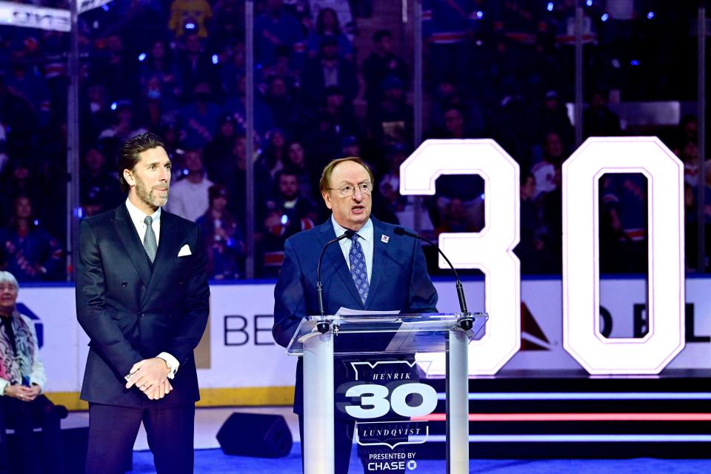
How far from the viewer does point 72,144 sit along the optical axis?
17.7m

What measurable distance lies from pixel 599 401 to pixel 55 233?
213 inches

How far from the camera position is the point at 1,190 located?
17.4 m

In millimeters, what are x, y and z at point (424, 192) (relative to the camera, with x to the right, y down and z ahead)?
(431, -282, 13523)

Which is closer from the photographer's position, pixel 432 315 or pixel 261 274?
pixel 432 315

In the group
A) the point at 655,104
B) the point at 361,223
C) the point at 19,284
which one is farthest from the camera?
the point at 655,104

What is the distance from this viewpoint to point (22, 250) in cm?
1691

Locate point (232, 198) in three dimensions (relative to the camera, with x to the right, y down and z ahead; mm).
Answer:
(-1019, -317, 17844)

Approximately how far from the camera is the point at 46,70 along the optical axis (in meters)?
18.3

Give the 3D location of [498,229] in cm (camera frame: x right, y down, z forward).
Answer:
(91, -5, 1359)

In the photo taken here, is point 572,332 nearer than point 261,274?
Yes

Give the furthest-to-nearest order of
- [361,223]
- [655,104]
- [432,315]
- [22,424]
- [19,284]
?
[655,104], [19,284], [22,424], [361,223], [432,315]

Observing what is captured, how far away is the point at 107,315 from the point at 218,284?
8.06 m

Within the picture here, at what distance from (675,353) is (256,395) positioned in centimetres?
387

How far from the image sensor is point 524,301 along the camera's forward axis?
53.5 feet

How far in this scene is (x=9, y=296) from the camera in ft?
42.5

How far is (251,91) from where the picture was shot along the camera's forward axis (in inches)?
706

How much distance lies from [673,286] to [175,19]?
749 cm

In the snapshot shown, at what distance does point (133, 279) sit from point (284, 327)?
632 mm

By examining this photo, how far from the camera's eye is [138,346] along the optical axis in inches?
319

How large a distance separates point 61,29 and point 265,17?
211cm

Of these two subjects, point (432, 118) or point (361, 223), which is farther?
point (432, 118)

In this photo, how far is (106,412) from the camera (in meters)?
7.98
